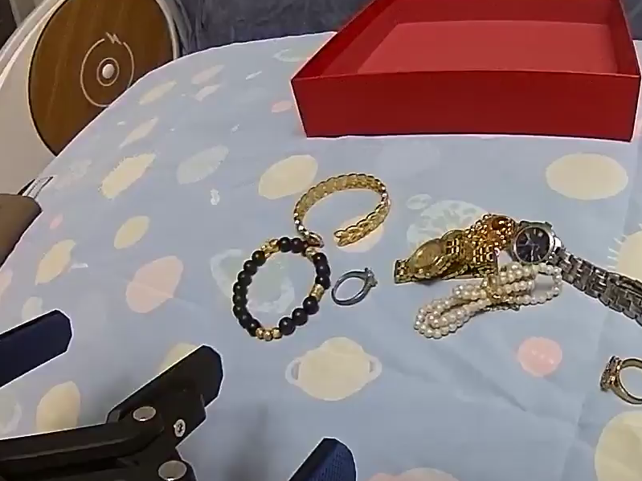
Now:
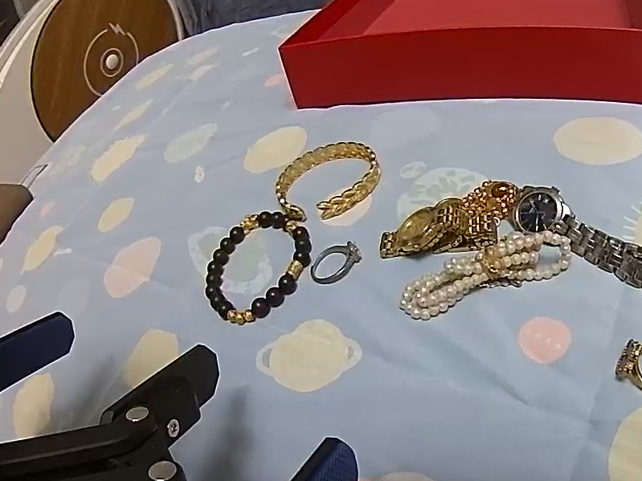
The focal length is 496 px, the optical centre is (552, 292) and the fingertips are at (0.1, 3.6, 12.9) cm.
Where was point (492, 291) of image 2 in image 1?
[495, 314]
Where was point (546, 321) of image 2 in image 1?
[541, 340]
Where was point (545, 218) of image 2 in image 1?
[539, 250]
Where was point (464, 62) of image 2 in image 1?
[464, 100]
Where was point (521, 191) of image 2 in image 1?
[518, 225]
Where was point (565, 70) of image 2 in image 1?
[555, 110]
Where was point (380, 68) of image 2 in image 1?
[386, 102]
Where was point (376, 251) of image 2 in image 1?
[390, 277]
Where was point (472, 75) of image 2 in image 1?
[472, 112]
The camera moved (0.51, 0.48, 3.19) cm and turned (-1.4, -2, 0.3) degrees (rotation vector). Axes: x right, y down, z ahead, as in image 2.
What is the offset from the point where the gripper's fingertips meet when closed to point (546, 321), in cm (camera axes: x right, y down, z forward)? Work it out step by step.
In image 1: (541, 340)
Lens distortion: small
Corrected for the turn = (541, 340) rotated by (1.4, 2, -0.3) degrees = (559, 328)
Disparity in x = 559 - 546 = 13 px
Pixels from centre = 559 - 552 = 7 px
Depth = (focal length · move right - pixels from centre · move ahead) / disparity = (496 · 0.51 - 7 · 3.19) / 13 = (252.96 - 22.33) / 13 = 230.63 / 13 = 17.7 cm
Right of the camera = (x - centre x) · depth / focal length = (546 - 552) · 17.7 / 496 = -0.2 cm
Down from the camera = (y - centre y) · depth / focal length = (321 - 292) · 17.7 / 496 = 1.0 cm
Offset = (right, down, depth) - fingertips = (-0.2, 1.0, 17.7) - (0.1, 3.6, 12.9) = (-0.3, -2.6, 4.8) cm
Would closing now pinch that exact spot? no
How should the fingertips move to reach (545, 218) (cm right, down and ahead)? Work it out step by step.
In image 1: (539, 250)
Lens distortion: small
Corrected for the turn = (539, 250) rotated by (1.4, 2, -0.3) degrees = (556, 238)
Disparity in y = 238 - 218 = 20 px
Pixels from centre = 238 - 292 = -54 px
Depth = (focal length · move down - pixels from centre · move ahead) / disparity = (496 · 0.48 - (-54) · 3.19) / 20 = (238.08 - (-172.26)) / 20 = 410.34 / 20 = 20.5 cm
Right of the camera = (x - centre x) · depth / focal length = (545 - 552) · 20.5 / 496 = -0.3 cm
Down from the camera = (y - centre y) · depth / focal length = (218 - 292) · 20.5 / 496 = -3.1 cm
Offset = (right, down, depth) - fingertips = (-0.3, -3.1, 20.5) - (0.1, 3.6, 12.9) = (-0.4, -6.7, 7.6) cm
Would closing now pinch that exact spot? no
